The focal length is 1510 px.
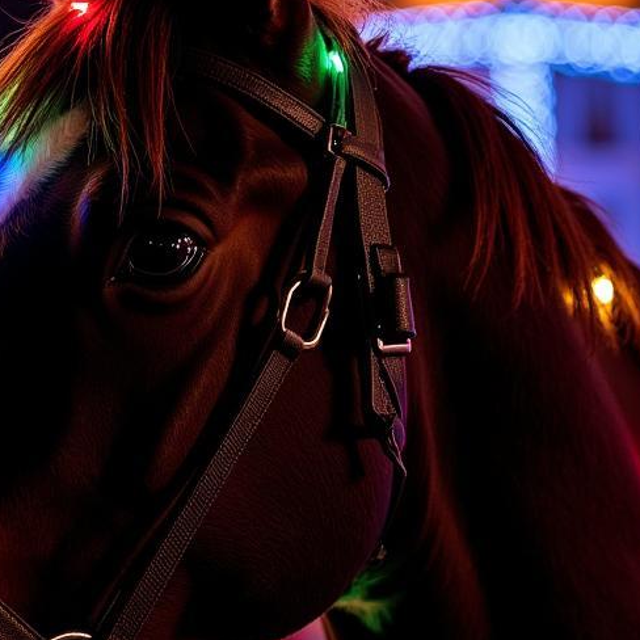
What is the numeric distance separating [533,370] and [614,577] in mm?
284

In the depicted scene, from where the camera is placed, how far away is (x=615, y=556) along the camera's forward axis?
194 centimetres

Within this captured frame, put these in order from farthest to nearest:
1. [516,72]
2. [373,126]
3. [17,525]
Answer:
[516,72]
[373,126]
[17,525]

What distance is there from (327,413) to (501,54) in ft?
97.7

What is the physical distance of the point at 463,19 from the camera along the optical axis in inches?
1228

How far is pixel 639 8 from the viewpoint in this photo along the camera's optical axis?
3360 cm

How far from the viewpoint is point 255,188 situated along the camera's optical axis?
177 cm

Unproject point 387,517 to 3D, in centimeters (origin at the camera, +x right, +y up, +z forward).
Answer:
(8, -24, 181)

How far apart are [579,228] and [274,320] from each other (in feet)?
1.89

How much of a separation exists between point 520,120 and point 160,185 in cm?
74

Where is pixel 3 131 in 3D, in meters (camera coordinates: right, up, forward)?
(-0.37, 0.22, 1.78)

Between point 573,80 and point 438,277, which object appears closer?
point 438,277

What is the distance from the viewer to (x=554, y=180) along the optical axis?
213 centimetres

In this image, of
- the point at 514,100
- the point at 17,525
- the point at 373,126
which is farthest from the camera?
the point at 514,100

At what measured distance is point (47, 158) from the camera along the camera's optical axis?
5.63ft

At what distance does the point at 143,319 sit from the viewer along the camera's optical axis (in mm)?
1654

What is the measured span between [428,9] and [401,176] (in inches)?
1175

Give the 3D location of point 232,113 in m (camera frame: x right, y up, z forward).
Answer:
(-0.10, 0.24, 1.77)

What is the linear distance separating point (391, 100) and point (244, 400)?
0.54 m

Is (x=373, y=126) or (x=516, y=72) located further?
(x=516, y=72)

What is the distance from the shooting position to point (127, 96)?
5.61 feet

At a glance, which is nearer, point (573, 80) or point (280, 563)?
point (280, 563)

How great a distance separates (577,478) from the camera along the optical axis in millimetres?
1952
